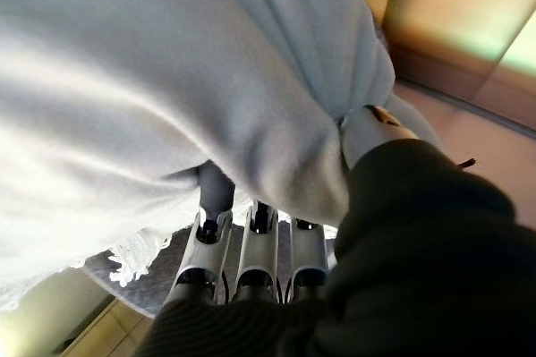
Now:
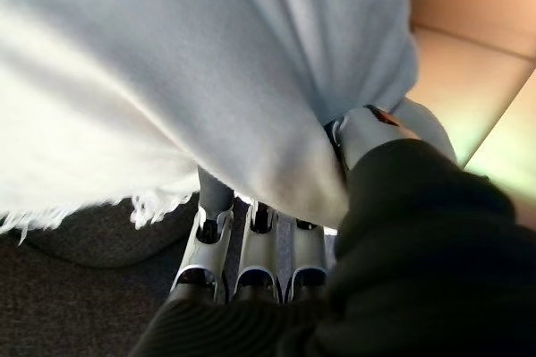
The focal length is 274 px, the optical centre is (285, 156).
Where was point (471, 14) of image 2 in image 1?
out of view
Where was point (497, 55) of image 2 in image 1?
out of view
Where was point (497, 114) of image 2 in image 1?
out of view
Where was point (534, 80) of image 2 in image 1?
out of view
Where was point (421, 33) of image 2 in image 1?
out of view
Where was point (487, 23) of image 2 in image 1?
out of view
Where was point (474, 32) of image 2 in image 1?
out of view
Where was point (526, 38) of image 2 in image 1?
out of view
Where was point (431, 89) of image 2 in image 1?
out of view
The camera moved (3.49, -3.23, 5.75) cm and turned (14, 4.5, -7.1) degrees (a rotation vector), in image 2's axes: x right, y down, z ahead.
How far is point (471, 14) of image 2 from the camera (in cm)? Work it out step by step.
Match in image 1: out of view, so can't triangulate
Depth by eye ≈ 77.0 cm
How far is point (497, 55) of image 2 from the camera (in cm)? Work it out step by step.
Match in image 1: out of view, so can't triangulate
Depth by eye ≈ 77.9 cm
